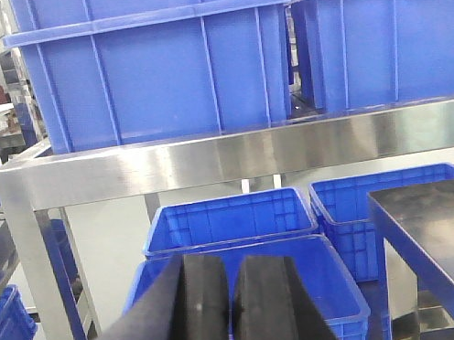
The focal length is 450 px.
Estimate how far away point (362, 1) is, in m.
0.557
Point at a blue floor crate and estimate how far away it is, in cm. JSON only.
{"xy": [276, 214], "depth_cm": 134.8}
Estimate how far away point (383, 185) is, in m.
1.320
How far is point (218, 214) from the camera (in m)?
1.330
